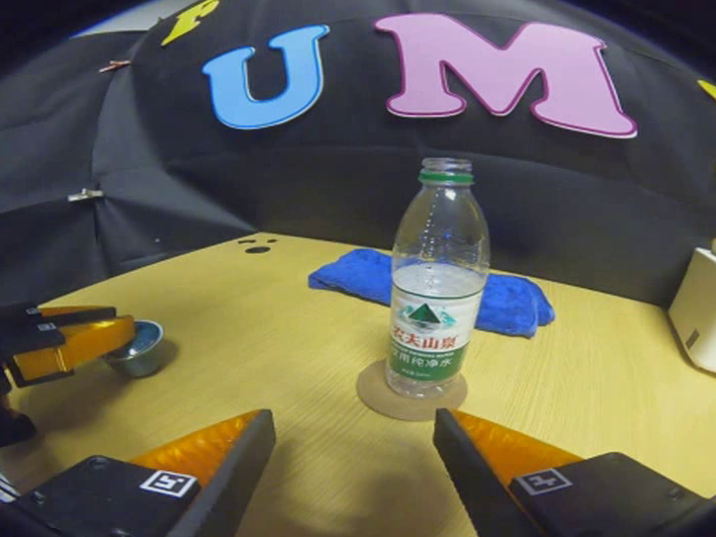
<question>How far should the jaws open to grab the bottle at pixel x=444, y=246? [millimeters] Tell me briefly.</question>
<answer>The bottle at pixel x=444, y=246 measures 61 millimeters across.</answer>
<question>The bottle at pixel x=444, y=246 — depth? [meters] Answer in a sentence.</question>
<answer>From the lens, the bottle at pixel x=444, y=246 is about 0.180 meters away.</answer>
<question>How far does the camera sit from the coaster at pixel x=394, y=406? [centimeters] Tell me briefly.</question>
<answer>The depth of the coaster at pixel x=394, y=406 is 24.9 centimeters.</answer>
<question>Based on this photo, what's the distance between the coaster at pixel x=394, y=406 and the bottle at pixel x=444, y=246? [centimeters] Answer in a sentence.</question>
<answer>The distance separating the coaster at pixel x=394, y=406 and the bottle at pixel x=444, y=246 is roughly 15.2 centimeters.</answer>
